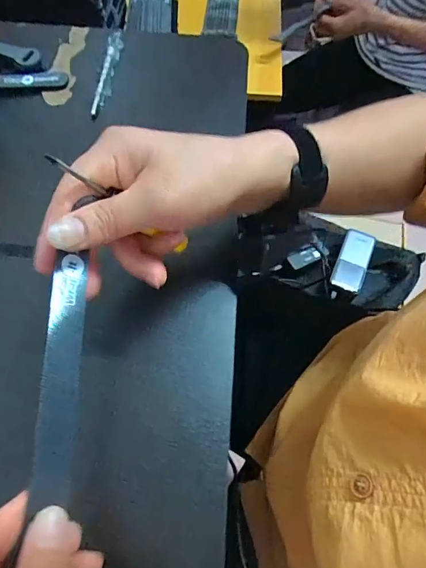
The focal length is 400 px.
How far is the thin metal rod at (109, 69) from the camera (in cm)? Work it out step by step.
Opposite edges: (118, 30), (96, 118)
Physical size ≈ 9.9 cm
Apparent size = √((118 − 96)² + (118 − 30)²) = 91 px
Distance from the camera = focal length × physical size / apparent size = 400 × 9.9 / 91 = 43.5 cm
